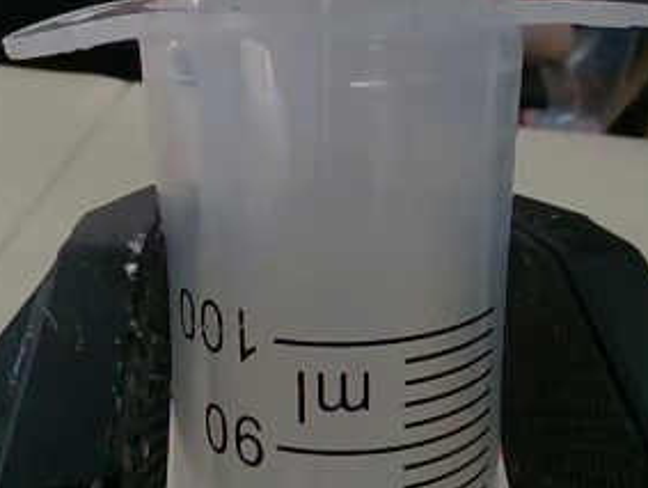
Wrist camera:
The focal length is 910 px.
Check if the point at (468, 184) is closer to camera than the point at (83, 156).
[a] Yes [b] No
a
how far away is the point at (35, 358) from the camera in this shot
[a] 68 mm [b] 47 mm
a
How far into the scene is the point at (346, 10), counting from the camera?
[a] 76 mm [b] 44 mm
a
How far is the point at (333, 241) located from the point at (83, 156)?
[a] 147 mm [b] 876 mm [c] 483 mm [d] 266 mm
c
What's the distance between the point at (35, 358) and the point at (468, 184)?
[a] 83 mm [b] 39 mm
b
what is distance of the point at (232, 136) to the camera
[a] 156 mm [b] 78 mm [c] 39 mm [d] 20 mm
b
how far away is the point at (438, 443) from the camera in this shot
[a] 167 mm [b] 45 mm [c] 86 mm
c
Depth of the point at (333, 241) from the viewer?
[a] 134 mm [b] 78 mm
b
